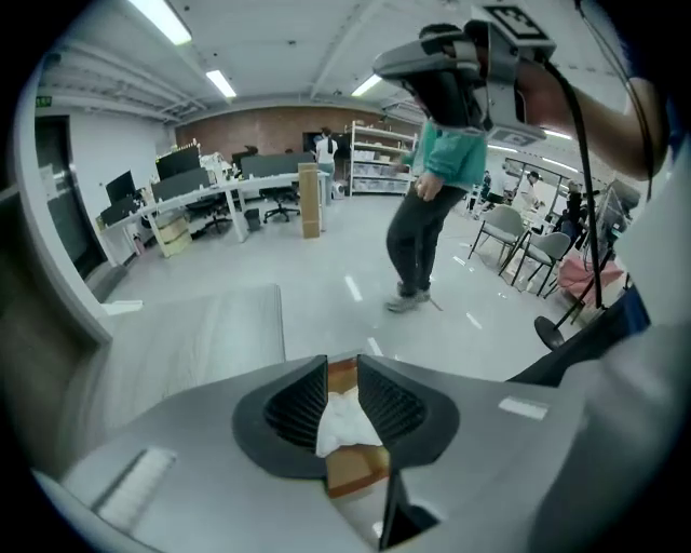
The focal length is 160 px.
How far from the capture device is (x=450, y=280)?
4.753 ft

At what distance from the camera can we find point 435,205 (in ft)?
2.307

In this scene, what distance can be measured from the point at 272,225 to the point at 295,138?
2864 mm

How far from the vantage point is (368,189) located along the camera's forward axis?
441.8 cm

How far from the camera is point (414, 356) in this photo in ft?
2.871

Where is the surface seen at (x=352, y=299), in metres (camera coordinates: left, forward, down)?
(-0.059, 1.228, 0.180)

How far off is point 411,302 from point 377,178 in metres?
4.405

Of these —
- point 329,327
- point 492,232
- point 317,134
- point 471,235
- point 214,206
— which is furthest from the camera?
point 317,134

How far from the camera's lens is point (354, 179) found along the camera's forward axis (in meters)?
4.152

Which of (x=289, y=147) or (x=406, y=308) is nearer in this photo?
(x=406, y=308)

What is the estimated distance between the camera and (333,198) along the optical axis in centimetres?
384.0

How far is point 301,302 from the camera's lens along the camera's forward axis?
1185 millimetres

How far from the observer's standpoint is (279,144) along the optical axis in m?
3.299

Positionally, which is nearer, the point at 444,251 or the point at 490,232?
the point at 490,232

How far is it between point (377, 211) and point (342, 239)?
1.570 metres

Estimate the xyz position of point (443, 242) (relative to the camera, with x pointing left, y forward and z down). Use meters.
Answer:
(-1.432, 2.132, -0.493)

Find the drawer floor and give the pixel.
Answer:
[354,471]

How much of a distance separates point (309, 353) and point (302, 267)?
865 mm
